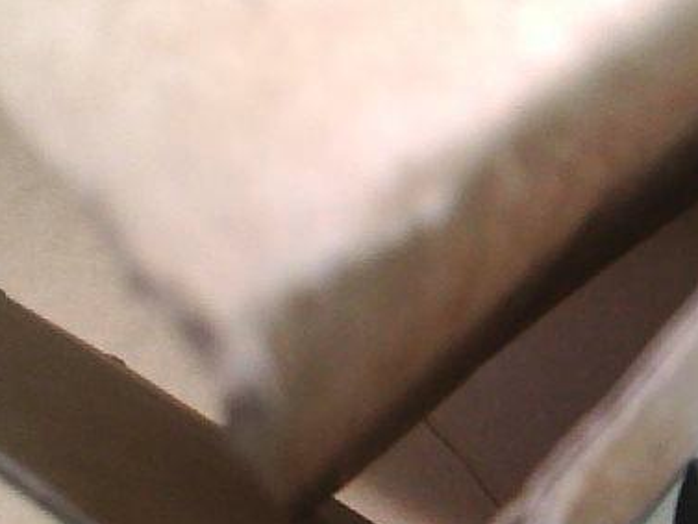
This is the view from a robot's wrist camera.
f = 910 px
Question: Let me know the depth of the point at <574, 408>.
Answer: Estimated at 0.235 m.

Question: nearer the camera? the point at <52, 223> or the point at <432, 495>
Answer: The point at <432, 495>, it seems.

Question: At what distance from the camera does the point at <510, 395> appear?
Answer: Roughly 0.241 m.

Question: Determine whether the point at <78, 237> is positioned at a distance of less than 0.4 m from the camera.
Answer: yes

